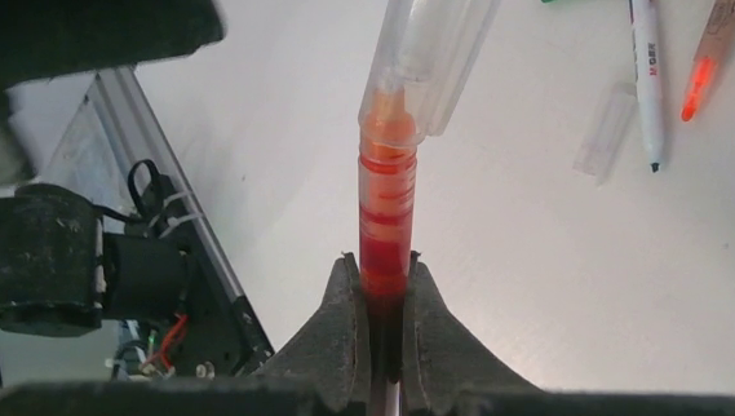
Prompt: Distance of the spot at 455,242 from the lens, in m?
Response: 0.295 m.

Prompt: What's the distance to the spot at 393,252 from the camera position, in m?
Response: 0.104 m.

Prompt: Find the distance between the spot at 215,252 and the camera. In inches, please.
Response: 16.9 in.

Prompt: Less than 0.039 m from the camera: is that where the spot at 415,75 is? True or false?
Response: False.

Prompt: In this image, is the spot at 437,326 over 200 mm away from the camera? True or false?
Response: False.

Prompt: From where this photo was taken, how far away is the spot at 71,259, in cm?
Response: 34.4 cm.

